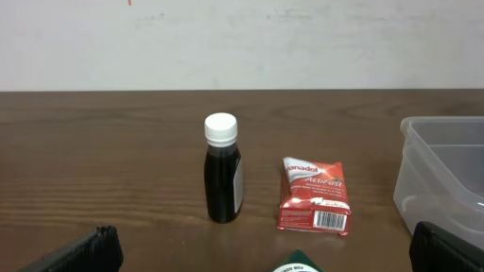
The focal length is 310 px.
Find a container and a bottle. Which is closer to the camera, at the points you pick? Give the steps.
Container: at (455, 193), depth ≈ 22.4 cm
Bottle: at (223, 178), depth ≈ 29.1 cm
Compare the depths: 22.4 < 29.1
Closer to the camera: container
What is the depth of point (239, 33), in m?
0.558
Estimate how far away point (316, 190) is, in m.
0.310
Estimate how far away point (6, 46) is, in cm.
56.3
